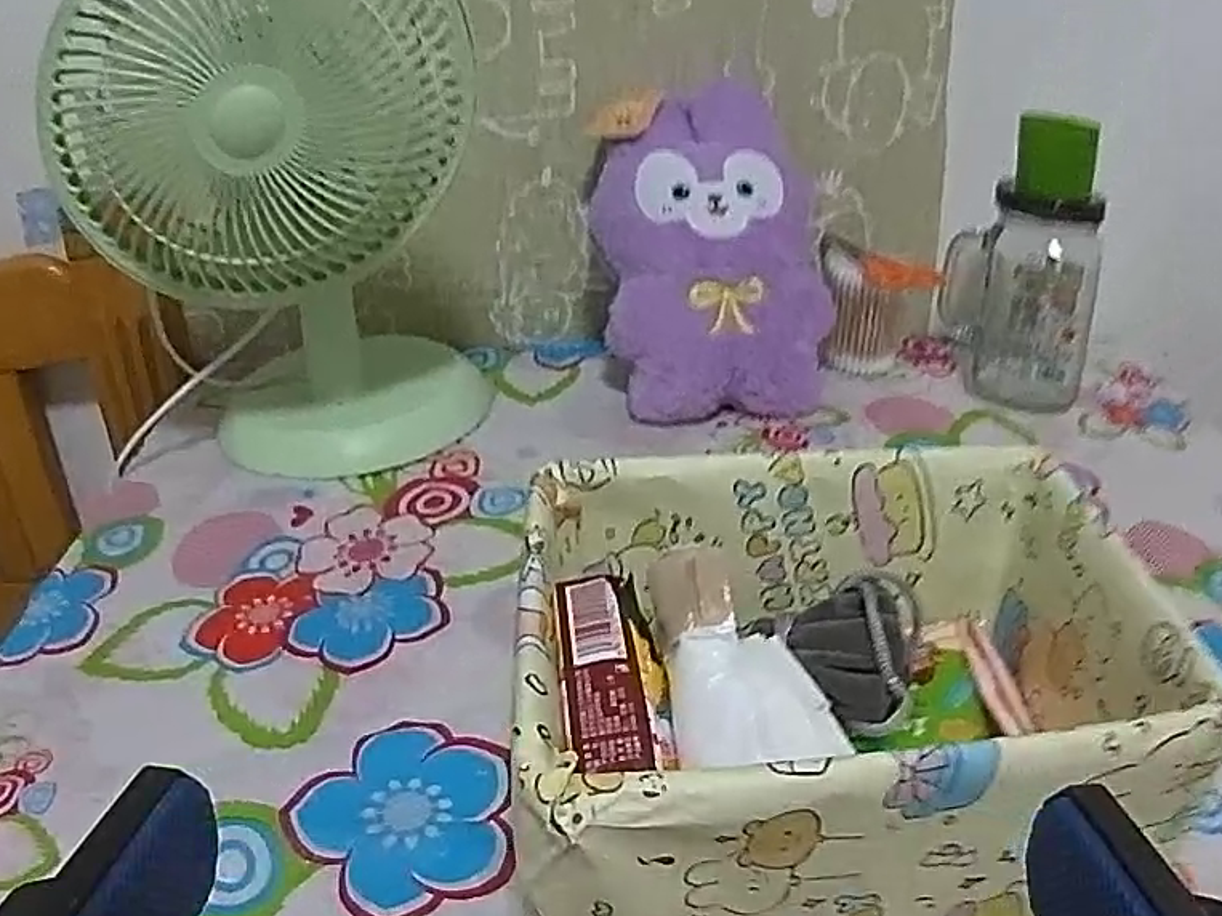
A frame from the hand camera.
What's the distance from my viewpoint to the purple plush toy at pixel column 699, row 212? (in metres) 0.568 metres.
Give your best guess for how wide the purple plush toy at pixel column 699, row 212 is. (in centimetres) 12.7 centimetres.
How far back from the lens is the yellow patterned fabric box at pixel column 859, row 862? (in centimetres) 23.3 centimetres.
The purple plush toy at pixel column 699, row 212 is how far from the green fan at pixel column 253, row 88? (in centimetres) 27.6 centimetres.
